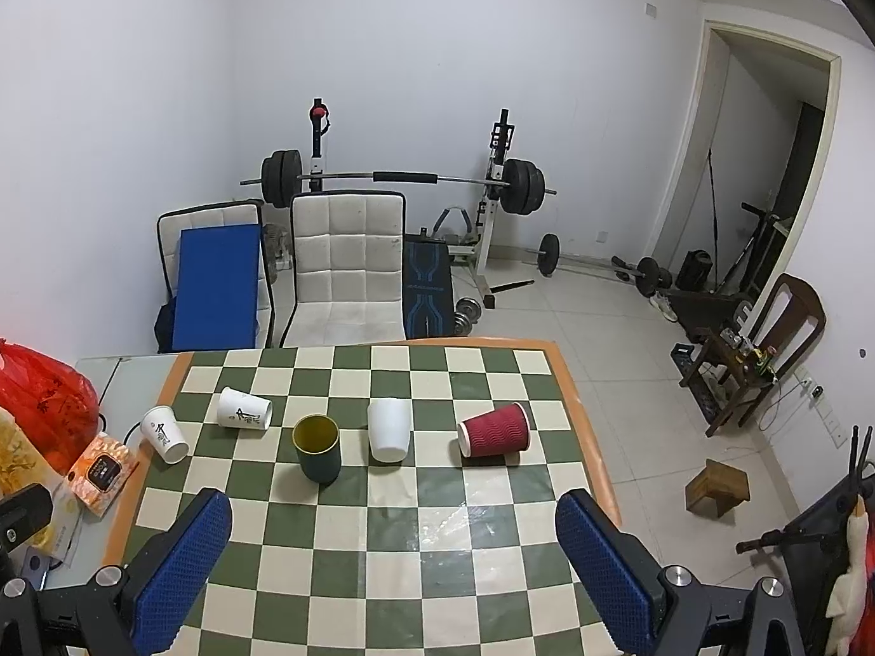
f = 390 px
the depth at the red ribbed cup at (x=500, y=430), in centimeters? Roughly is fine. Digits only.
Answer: 64
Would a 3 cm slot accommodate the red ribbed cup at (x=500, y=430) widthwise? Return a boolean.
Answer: false
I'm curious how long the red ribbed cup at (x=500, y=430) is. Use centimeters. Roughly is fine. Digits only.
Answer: 12
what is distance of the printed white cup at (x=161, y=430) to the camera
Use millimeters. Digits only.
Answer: 607
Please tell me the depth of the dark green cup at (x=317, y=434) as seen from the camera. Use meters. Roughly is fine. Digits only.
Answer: 0.61
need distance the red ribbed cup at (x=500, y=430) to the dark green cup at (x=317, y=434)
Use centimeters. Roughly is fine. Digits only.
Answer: 30
